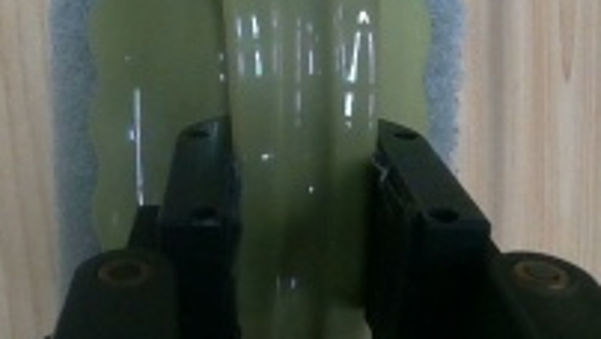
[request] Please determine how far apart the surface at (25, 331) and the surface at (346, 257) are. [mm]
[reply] 115
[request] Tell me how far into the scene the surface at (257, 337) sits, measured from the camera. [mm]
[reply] 93
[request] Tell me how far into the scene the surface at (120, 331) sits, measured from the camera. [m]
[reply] 0.062
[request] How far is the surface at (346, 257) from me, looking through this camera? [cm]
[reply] 9.4
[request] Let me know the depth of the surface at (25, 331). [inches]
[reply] 6.7
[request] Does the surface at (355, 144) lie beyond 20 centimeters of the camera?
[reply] no
